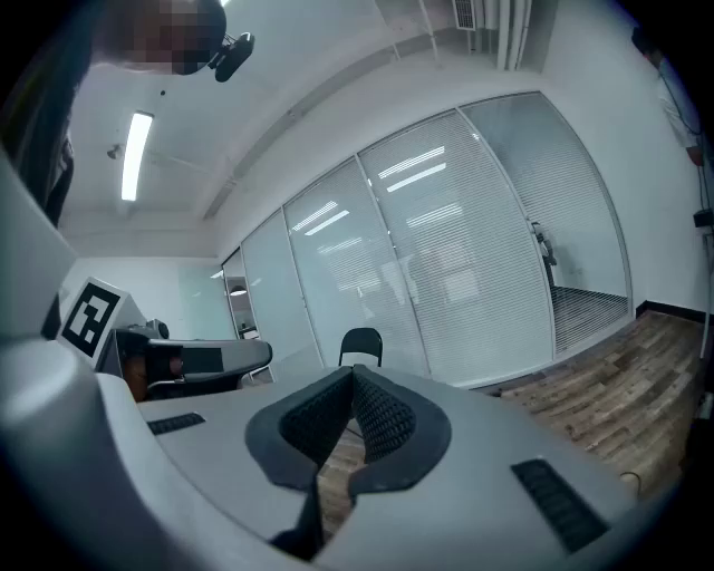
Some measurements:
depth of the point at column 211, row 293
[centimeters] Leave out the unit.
265.9

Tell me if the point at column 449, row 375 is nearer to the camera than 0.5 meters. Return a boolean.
False

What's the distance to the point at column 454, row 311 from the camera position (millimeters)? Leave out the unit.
1238

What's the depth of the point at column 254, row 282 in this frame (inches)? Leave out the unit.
92.1

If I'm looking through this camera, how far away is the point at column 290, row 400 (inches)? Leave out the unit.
2.5

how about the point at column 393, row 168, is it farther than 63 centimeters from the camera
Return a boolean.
True

